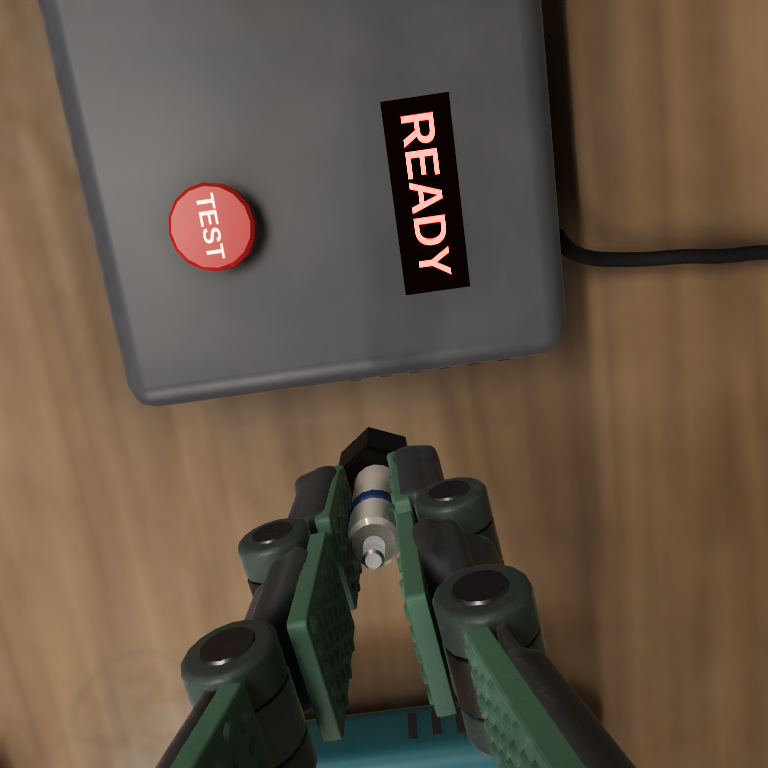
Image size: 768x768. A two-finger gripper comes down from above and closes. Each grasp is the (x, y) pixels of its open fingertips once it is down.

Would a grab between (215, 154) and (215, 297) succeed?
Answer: Yes

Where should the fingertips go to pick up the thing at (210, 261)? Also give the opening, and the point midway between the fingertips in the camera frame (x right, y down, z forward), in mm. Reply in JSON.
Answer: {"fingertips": [[210, 149], [222, 301]], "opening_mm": 49, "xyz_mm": [-55, -52, 224]}

